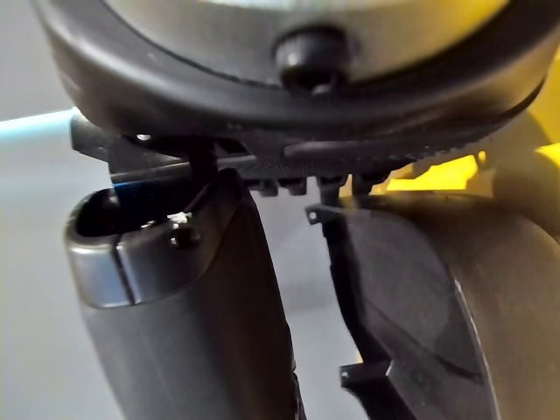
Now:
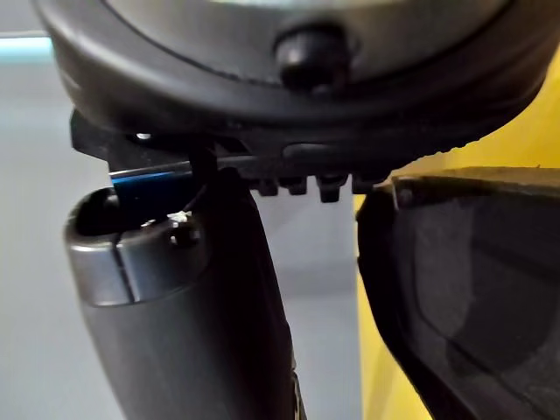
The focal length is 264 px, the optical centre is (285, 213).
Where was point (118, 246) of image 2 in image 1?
on the gripper
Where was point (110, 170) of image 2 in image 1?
on the gripper
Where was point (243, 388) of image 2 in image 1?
on the gripper
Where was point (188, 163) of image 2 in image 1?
on the gripper
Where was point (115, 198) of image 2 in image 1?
on the gripper
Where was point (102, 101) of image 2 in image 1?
on the gripper
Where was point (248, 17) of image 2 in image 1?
on the gripper
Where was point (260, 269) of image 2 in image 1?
on the gripper
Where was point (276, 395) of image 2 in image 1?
on the gripper
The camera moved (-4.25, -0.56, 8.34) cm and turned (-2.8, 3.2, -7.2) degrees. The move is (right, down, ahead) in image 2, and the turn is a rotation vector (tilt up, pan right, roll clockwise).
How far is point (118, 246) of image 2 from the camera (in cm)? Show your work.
Same point in image 1: it moves with the camera, so can't triangulate
Estimated depth ≈ 5.2 cm
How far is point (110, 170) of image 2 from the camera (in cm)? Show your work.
Same point in image 1: it moves with the camera, so can't triangulate
Estimated depth ≈ 7.0 cm
